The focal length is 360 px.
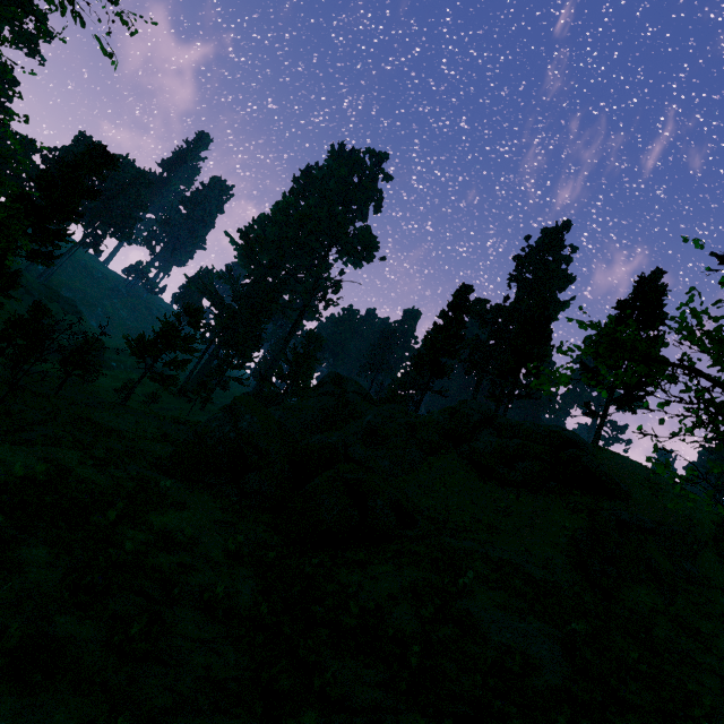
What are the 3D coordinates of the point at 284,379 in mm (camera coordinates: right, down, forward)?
(-11573, 2619, 54062)

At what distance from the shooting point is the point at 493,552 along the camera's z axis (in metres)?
15.4

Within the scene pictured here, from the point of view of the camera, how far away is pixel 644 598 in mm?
14125

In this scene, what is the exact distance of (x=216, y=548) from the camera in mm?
11078

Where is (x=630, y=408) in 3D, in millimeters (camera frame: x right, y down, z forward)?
(20433, 3570, 27531)

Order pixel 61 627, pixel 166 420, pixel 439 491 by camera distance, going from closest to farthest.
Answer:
pixel 61 627
pixel 439 491
pixel 166 420

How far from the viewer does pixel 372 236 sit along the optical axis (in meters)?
65.9

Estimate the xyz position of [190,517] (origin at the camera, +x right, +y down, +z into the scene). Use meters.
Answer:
(-6.18, 5.61, 13.05)

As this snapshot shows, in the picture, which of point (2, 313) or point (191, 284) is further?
point (191, 284)

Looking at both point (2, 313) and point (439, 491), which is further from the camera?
point (2, 313)

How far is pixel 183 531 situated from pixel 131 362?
63512 millimetres

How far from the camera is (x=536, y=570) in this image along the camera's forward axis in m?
14.8

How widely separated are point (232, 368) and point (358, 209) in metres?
42.5

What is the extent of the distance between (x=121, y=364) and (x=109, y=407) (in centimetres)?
3530

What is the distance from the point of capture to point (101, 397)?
44.0m

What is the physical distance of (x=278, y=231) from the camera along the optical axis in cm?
6712

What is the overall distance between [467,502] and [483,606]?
32.2 ft

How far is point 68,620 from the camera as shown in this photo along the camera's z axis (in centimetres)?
566

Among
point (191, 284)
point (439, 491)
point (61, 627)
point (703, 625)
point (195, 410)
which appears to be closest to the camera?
point (61, 627)

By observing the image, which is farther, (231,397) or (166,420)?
(231,397)

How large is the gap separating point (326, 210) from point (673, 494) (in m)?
60.0

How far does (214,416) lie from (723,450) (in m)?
87.4

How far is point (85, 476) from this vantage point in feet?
40.3
